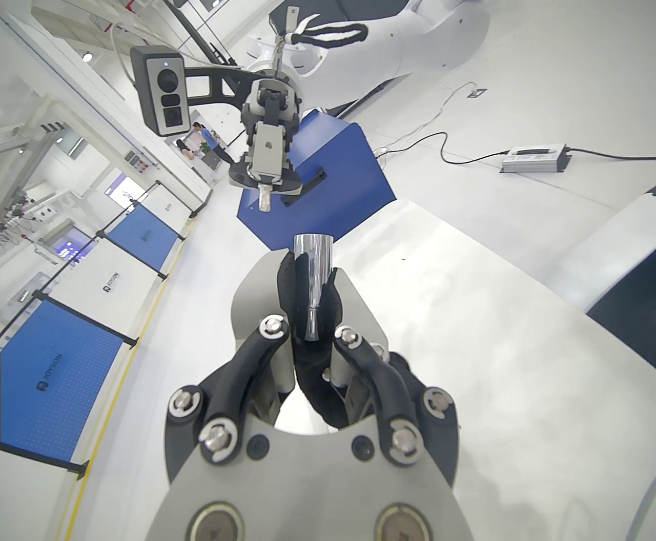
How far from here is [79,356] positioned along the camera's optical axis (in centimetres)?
244.4

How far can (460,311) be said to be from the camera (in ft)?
1.24

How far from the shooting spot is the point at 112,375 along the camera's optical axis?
2.63 meters

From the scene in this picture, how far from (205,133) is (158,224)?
119.09 inches

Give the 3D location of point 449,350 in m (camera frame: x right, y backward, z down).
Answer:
(0.197, -0.352, 0.110)

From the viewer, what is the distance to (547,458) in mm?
223

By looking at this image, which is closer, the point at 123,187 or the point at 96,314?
the point at 96,314

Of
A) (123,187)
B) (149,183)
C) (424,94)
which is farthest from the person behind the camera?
(149,183)

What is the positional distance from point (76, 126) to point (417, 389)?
6.30 meters

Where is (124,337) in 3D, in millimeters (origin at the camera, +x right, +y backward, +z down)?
(-2398, -3006, 788)

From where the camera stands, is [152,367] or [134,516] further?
[152,367]

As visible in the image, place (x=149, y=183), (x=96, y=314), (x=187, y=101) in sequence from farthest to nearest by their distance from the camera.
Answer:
(x=149, y=183) > (x=96, y=314) > (x=187, y=101)

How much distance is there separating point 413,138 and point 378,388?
252.7cm

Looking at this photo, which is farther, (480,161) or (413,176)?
(413,176)

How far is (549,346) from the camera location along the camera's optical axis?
0.28 meters

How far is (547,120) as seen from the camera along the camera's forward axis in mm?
1326

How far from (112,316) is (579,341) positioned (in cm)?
408.4

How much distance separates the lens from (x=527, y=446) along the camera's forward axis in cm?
24.0

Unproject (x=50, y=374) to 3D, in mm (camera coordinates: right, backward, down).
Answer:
(-2505, -2121, 941)

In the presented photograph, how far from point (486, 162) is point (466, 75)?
1.64 m

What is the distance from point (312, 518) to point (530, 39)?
141.01 inches

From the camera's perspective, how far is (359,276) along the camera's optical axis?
565 millimetres

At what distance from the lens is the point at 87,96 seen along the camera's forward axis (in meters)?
3.74
